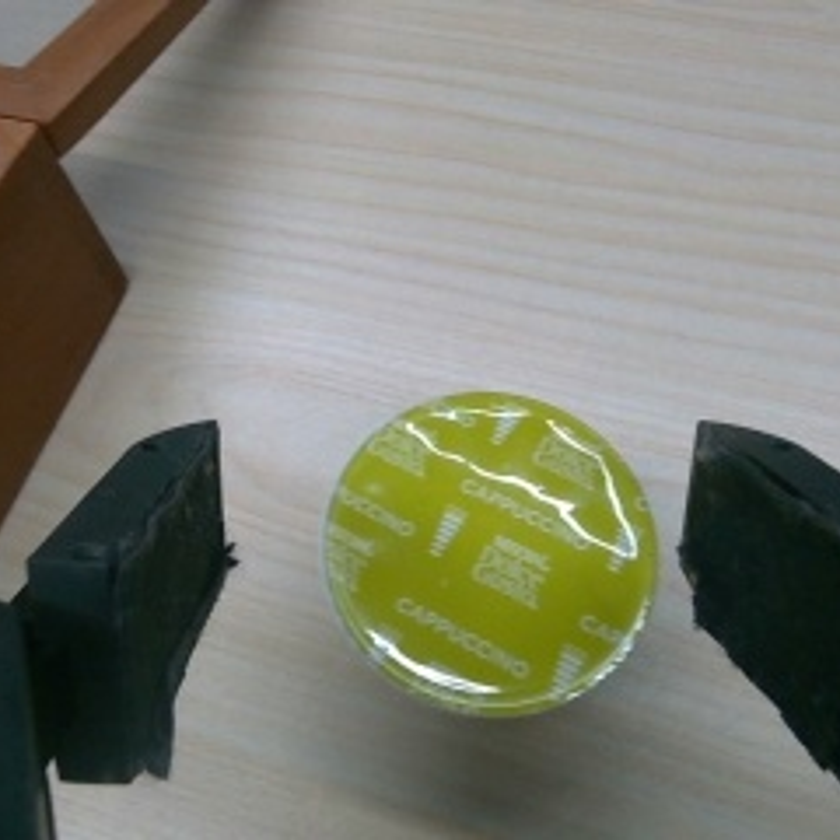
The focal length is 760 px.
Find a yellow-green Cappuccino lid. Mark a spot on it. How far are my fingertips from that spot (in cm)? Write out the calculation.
Where the fingertips would meet: pixel (447, 463), depth ~ 11.2 cm
Yellow-green Cappuccino lid: pixel (488, 516), depth ~ 12.2 cm
Ahead = object depth - fingertip depth = 12.2 - 11.2 = 1.0 cm
Right of the fingertips ~ 0.7 cm
Down from the fingertips ~ 0.9 cm
Straight-line distance = sqrt(ahead**2 + right**2 + down**2) = sqrt(1.0**2 + 0.7**2 + 0.9**2) = 1.5 cm
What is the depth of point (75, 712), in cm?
6.9
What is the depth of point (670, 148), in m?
0.202
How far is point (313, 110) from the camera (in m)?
0.218
